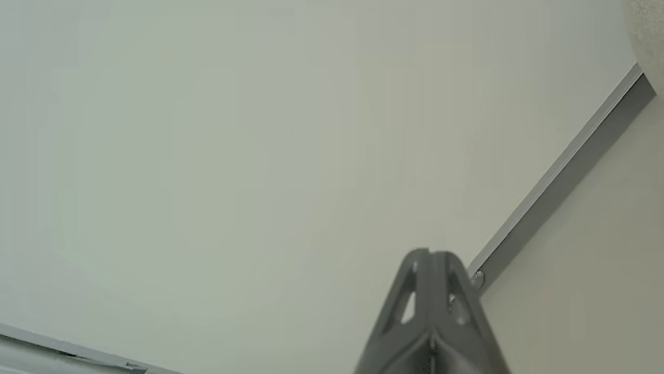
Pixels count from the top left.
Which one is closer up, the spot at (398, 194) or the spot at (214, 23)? Looks like the spot at (214, 23).
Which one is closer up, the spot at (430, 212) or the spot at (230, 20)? Looks like the spot at (230, 20).
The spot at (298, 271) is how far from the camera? Approximately 78.3 cm.
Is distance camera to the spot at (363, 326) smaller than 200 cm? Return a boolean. True
